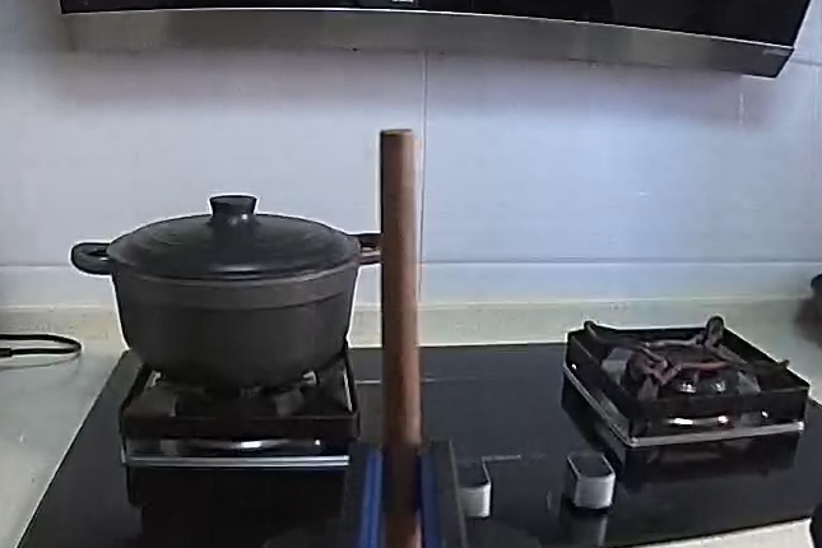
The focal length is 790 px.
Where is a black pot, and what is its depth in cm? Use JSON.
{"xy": [238, 295], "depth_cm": 63.1}
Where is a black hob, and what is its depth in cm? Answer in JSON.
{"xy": [507, 411], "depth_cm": 80.0}
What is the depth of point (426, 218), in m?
1.03
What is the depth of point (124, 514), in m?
0.58
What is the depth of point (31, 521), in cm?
54.9
